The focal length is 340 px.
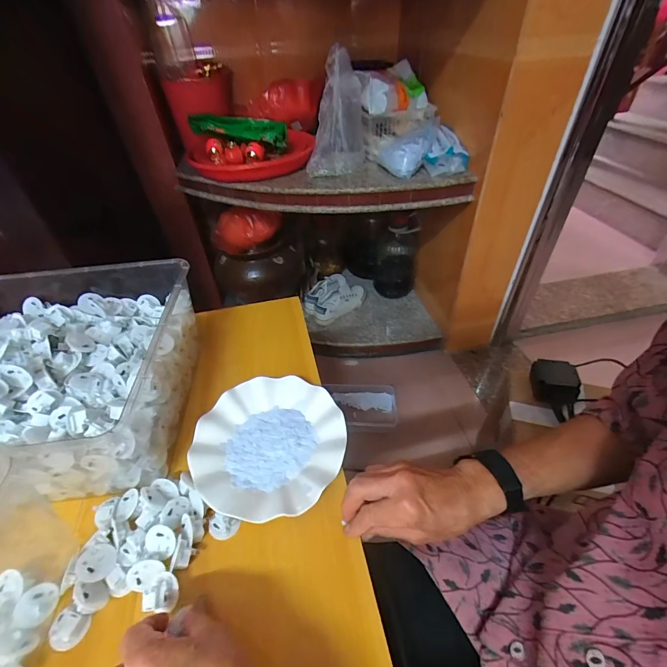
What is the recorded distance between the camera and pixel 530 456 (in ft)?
1.147

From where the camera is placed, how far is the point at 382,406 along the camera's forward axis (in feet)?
3.481

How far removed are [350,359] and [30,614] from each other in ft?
3.233

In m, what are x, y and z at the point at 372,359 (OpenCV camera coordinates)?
(0.139, 0.091, 1.221)

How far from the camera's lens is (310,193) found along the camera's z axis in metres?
0.851

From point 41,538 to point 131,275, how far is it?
1.243 feet

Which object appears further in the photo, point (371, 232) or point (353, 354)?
point (371, 232)

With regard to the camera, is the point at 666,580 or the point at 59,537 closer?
the point at 666,580

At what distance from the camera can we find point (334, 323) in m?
1.246

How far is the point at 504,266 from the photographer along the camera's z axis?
3.362ft

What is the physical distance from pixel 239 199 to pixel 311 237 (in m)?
0.425

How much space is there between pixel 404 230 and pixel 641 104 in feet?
5.049

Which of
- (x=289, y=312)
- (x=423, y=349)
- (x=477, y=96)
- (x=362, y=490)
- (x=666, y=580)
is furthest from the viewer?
(x=423, y=349)

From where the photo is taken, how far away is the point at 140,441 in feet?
1.204

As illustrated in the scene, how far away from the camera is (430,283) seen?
1.337 metres

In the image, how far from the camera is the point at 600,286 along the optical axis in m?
1.356

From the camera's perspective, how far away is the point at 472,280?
1.041m

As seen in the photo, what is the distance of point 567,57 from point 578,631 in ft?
2.872

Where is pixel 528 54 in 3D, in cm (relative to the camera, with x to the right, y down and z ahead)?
(34.8, -49.6, 61.3)

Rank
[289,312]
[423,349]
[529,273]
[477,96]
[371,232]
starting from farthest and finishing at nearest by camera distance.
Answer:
[371,232] > [423,349] > [529,273] > [477,96] > [289,312]

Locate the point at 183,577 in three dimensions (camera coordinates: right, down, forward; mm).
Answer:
(-148, 240, 339)

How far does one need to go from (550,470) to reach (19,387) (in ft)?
1.930

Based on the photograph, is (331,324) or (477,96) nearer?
(477,96)
